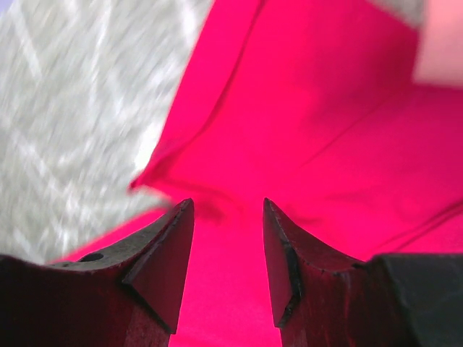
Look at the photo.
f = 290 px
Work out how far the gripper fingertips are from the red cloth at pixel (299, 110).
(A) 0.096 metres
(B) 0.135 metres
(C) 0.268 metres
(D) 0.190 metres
(A)
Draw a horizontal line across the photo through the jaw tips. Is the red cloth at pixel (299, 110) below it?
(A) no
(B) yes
(A)
